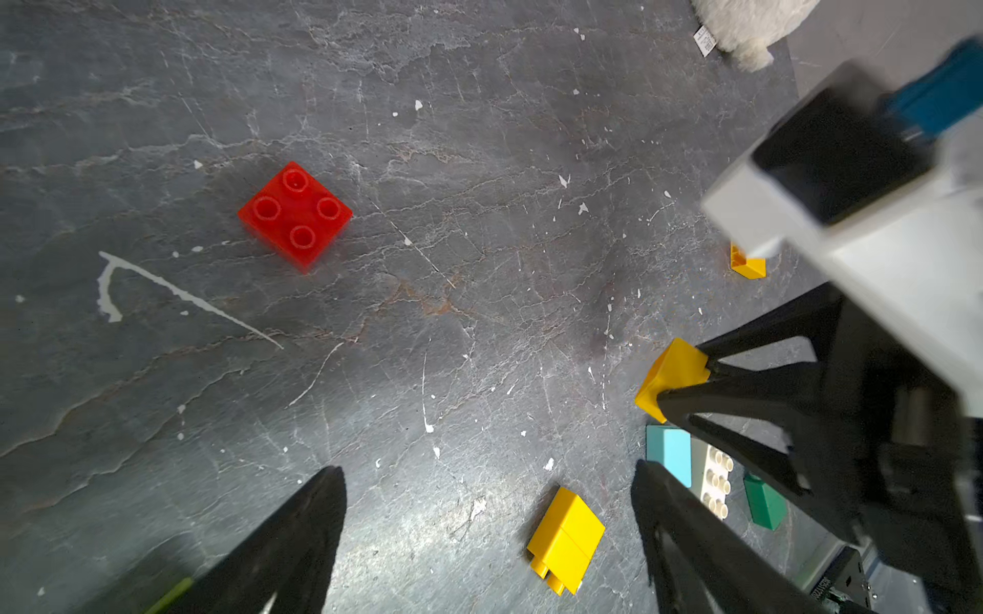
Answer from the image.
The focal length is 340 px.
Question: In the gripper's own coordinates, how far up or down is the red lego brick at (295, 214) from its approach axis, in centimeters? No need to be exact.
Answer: Up: 5 centimeters

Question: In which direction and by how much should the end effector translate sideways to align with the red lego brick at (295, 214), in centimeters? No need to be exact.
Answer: Left: 8 centimeters

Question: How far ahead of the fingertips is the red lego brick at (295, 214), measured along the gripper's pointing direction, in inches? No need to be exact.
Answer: 3 inches

